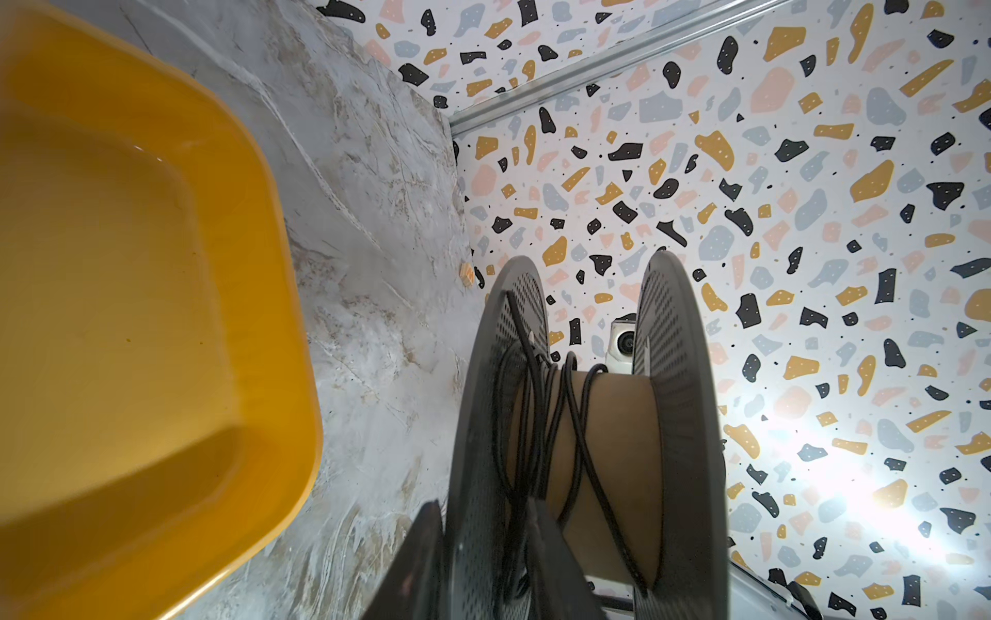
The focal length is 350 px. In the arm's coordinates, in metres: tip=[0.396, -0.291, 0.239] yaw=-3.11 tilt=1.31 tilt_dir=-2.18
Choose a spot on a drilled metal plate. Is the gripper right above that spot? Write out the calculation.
Drilled metal plate: pixel (476, 505)
Where the gripper would land: (479, 528)
Gap right in the picture ~ -0.004 m
Gap up in the picture ~ 0.005 m
Picture right, in the arm's axes = (cos(yaw), sin(yaw)) = (cos(-3.11), sin(-3.11)) = (-1.000, -0.032)
Picture up, in the arm's axes = (-sin(yaw), cos(yaw)) = (0.032, -1.000)
Move = gap right * picture right + gap up * picture up = -0.004 * (-1.000, -0.032) + 0.005 * (0.032, -1.000) = (0.004, -0.005) m
Target = tip + move = (0.396, -0.291) + (0.004, -0.005) = (0.400, -0.296) m
Distance to move = sqrt(0.004**2 + (-0.005)**2) = 0.006 m
Lined up (within 0.02 m)? 0.006 < 0.02, so yes
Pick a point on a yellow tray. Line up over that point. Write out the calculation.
Yellow tray: pixel (163, 437)
Where the gripper would land: (479, 528)
Gap right in the picture ~ 0.021 m (as if seen from straight overhead; perspective puts the point's pixel left of the landing spot)
Gap up in the picture ~ 0.038 m
Picture right, in the arm's axes = (cos(yaw), sin(yaw)) = (cos(-3.11), sin(-3.11)) = (-1.000, -0.032)
Picture up, in the arm's axes = (-sin(yaw), cos(yaw)) = (0.032, -1.000)
Move = gap right * picture right + gap up * picture up = 0.021 * (-1.000, -0.032) + 0.038 * (0.032, -1.000) = (-0.020, -0.039) m
Target = tip + move = (0.396, -0.291) + (-0.020, -0.039) = (0.376, -0.330) m
Distance to move = sqrt((-0.020)**2 + (-0.039)**2) = 0.044 m
Already lined up (within 0.02 m)? 0.044 >= 0.02, so no
